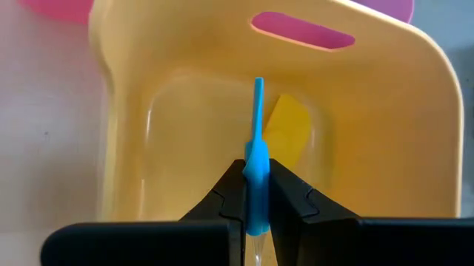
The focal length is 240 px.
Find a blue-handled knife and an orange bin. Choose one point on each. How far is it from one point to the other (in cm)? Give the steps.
Blue-handled knife: pixel (257, 159), depth ≈ 8.9 cm
Orange bin: pixel (385, 148), depth ≈ 12.1 cm
Offset across the image ≈ 6.8 cm
Depth offset = 12.1 - 8.9 = 3.2 cm
Total distance = sqrt(offset across the image^2 + depth offset^2) = sqrt(6.8^2 + 3.2^2) = 7.5 cm
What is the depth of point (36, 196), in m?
0.11
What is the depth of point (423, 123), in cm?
10.6
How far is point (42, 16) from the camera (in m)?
0.11
